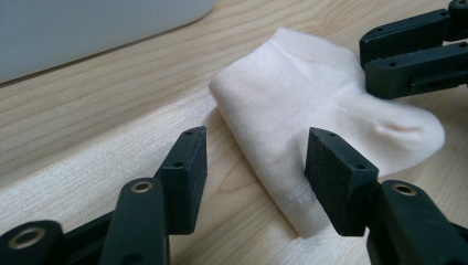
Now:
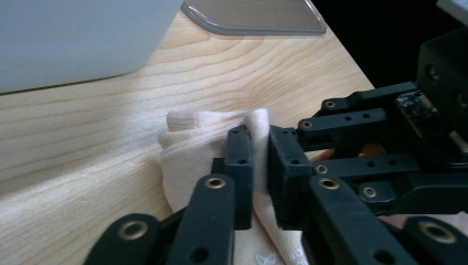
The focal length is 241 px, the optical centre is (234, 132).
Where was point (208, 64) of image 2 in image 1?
[273, 0]
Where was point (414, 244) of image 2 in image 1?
on the gripper
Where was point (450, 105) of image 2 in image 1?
out of view
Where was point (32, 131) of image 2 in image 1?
[136, 75]
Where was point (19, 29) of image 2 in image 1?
out of view
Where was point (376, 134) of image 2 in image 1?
out of view
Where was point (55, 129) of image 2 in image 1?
[152, 72]
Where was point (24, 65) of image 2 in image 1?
[121, 16]
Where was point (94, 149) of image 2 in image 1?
[184, 84]
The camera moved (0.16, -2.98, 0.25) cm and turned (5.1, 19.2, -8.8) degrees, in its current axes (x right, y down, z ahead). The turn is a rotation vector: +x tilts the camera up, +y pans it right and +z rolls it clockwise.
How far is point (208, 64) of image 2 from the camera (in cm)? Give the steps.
In image 1: (273, 0)
Lens distortion: small
Corrected for the turn = (273, 0) rotated by (-5.1, -19.2, 8.8) degrees = (209, 29)
Disparity in y = 29 − 64 = -35 px
Pixels from centre = 29 − 132 = -103 px
Depth = (focal length × move down − pixels from centre × move ahead) ÷ disparity = (241 × (-2.98) − (-103) × 0.25) ÷ (-35) = (-718.18 − (-25.75)) ÷ (-35) = -692.43 ÷ (-35) = 19.8 cm
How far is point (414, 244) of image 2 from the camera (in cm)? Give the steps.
In image 1: it moves with the camera, so can't triangulate
Depth ≈ 4.9 cm
